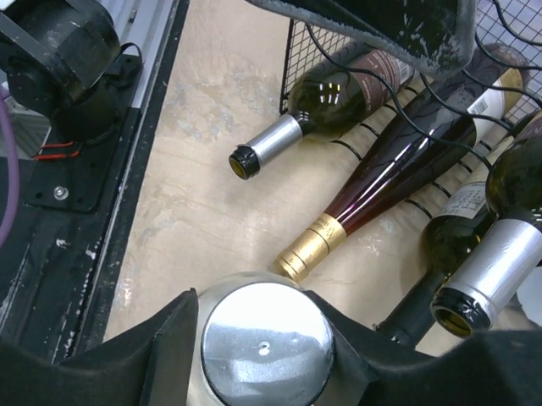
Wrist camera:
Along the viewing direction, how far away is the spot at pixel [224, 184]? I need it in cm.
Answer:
37.7
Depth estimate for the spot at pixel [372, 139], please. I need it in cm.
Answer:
40.8
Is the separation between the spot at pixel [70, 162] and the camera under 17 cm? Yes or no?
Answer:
no
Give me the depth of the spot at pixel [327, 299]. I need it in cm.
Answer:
33.6
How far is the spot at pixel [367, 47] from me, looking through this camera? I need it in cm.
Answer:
36.5
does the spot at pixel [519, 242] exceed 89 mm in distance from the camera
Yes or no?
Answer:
yes
